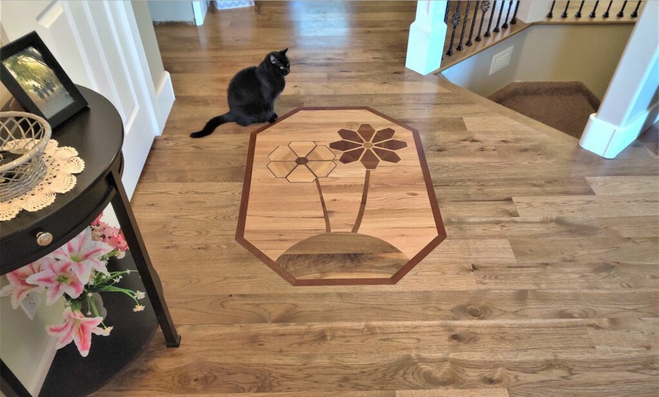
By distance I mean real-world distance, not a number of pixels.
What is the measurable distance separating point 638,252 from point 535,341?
2.15 ft

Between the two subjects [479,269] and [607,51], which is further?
[607,51]

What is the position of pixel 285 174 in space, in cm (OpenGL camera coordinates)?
(-20, 11, -225)

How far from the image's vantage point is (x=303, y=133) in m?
2.51

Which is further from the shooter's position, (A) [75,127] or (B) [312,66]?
(B) [312,66]

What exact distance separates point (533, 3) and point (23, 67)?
3.24 metres

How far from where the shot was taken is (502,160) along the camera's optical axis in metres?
2.34

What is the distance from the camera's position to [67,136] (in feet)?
3.57

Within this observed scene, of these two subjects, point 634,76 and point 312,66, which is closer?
point 634,76

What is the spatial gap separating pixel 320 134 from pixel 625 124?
4.75 ft

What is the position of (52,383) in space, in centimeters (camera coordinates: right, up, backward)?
(-78, -52, -137)

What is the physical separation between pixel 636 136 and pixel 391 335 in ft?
5.72

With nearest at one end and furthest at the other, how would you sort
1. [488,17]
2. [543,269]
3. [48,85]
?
[48,85], [543,269], [488,17]

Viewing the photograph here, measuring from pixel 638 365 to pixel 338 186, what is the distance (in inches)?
50.3

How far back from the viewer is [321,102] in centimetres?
276

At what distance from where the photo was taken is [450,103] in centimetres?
274

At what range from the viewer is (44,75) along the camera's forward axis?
111 cm

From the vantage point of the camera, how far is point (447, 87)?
2871mm

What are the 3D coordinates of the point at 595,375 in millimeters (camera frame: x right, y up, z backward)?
(829, -550, -1508)

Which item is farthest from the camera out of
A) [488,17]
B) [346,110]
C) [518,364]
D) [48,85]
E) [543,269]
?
[488,17]

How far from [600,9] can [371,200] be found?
9.13ft

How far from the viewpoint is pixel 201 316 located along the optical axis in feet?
5.48

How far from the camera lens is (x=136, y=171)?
7.16ft
